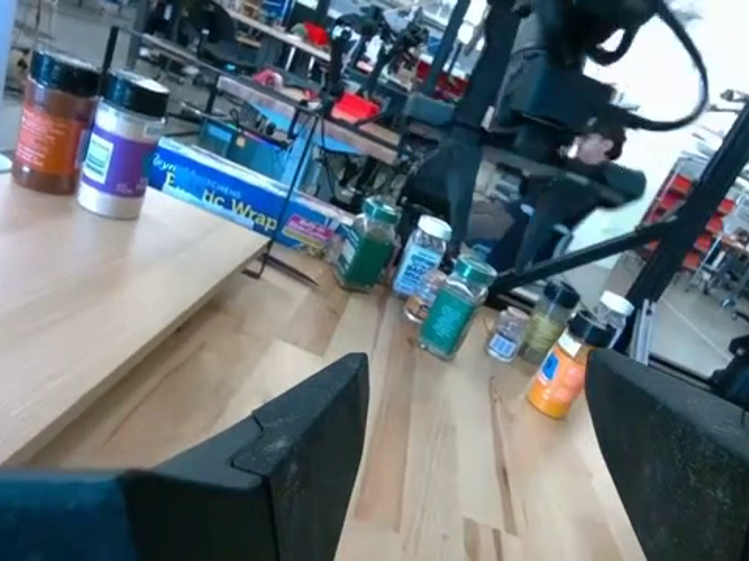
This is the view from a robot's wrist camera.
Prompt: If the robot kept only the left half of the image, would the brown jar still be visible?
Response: yes

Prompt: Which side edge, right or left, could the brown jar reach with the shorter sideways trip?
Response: left

